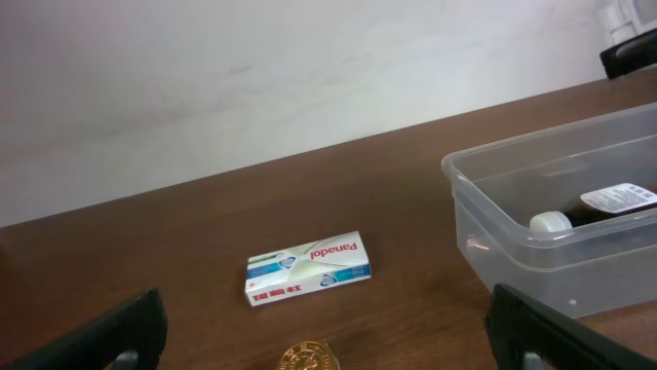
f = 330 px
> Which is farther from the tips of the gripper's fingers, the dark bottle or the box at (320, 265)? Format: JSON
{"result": "dark bottle"}
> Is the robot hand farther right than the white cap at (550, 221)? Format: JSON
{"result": false}
